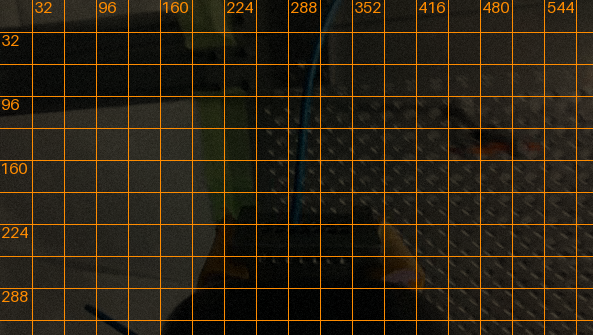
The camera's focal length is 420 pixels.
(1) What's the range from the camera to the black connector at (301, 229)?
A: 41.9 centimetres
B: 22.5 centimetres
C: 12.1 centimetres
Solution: C
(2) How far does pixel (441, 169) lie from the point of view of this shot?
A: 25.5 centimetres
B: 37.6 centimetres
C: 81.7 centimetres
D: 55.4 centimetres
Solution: B
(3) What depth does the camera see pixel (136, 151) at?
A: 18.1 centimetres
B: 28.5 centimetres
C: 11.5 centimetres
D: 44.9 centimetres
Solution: D
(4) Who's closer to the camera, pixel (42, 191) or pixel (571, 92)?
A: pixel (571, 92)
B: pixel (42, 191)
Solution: A
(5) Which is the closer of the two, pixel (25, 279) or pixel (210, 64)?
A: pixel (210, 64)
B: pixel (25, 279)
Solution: A
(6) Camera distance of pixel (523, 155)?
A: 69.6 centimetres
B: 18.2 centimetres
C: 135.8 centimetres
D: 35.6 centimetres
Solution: D
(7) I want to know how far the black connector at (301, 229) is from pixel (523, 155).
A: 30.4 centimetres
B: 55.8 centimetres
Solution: A
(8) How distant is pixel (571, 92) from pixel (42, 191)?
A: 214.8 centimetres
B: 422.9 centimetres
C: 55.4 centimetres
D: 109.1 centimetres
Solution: C
